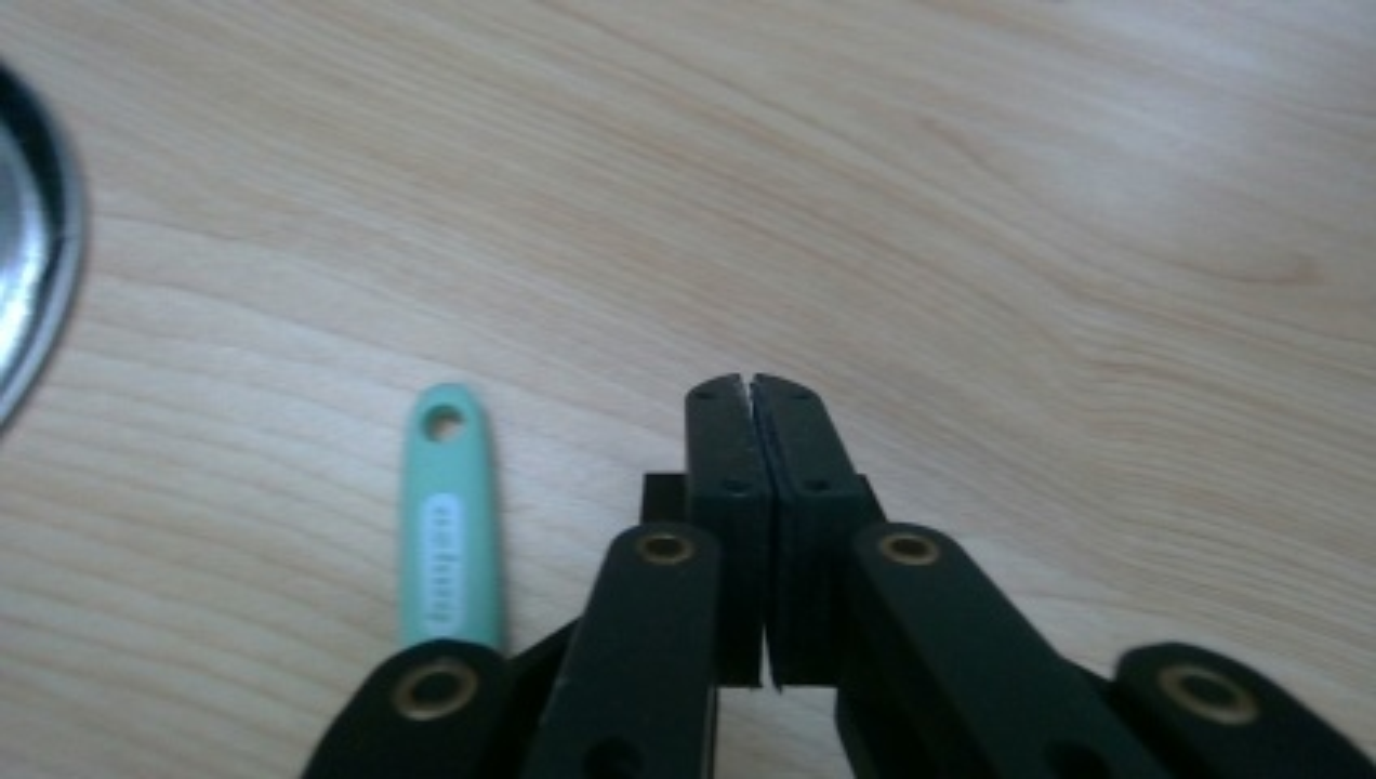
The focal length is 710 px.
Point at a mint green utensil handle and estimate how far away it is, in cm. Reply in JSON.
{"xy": [452, 543], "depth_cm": 12.8}
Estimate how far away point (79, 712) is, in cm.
11.9
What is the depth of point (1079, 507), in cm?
14.4
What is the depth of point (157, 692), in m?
0.121
